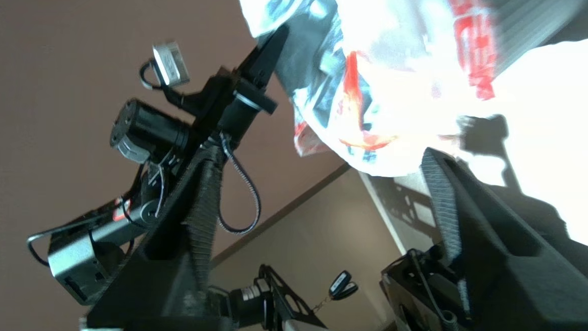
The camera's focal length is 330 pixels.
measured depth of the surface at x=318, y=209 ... 106.9 centimeters
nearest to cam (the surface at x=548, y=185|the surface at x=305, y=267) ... The surface at x=548, y=185
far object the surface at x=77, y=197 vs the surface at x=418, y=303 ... The surface at x=77, y=197
